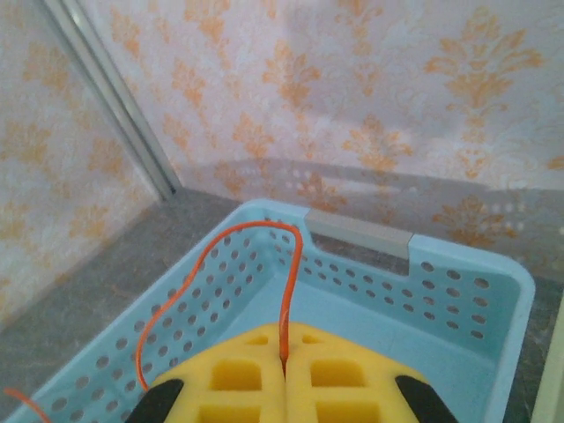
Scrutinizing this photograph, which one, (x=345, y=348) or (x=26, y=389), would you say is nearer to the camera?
(x=345, y=348)

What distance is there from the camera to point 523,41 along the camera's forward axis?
0.583 feet

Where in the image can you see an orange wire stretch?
[256,224]

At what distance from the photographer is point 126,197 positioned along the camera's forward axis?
0.508 m

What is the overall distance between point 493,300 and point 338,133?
0.168 m

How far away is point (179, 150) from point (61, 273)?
0.229m

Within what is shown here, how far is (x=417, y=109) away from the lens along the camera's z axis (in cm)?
23.5

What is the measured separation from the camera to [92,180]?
18.40 inches

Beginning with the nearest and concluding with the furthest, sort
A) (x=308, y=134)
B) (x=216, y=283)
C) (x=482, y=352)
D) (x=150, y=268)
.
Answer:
(x=482, y=352), (x=216, y=283), (x=308, y=134), (x=150, y=268)

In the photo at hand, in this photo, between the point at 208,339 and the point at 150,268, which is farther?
the point at 150,268

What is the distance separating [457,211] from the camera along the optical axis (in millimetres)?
266

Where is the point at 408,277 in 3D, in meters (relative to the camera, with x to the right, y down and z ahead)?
(0.079, 0.044, 0.222)

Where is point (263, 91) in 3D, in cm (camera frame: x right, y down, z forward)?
(-2.0, -10.6, 31.1)

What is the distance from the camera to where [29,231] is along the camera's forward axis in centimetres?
42.3

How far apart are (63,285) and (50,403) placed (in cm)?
26.5

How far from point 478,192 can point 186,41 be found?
0.292 metres

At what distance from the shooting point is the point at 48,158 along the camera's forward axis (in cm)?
42.3

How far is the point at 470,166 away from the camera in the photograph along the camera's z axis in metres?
0.238

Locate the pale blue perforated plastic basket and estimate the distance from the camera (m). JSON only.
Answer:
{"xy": [458, 281], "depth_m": 0.195}
